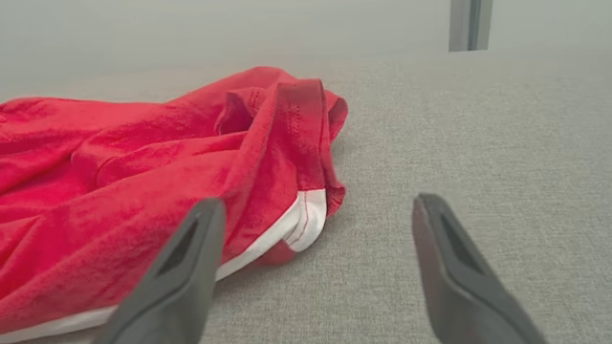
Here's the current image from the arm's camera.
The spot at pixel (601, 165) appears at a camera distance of 12 in.
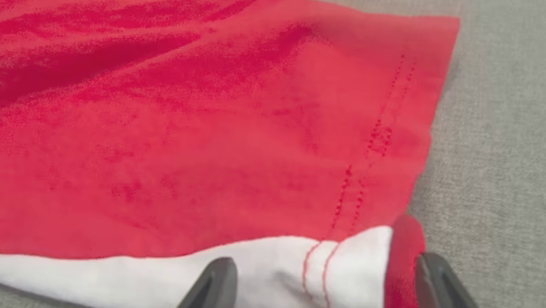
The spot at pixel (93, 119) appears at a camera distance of 8 in.
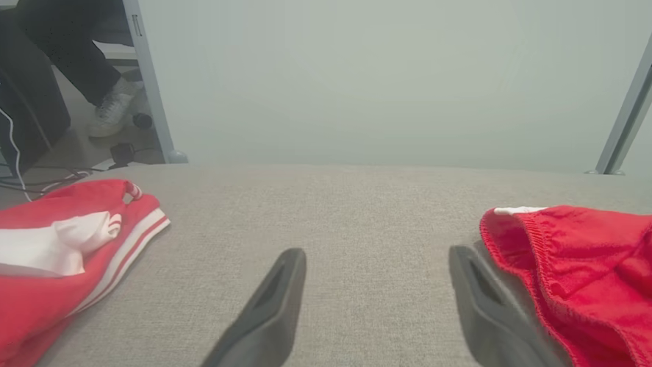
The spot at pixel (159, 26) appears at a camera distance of 30 in.
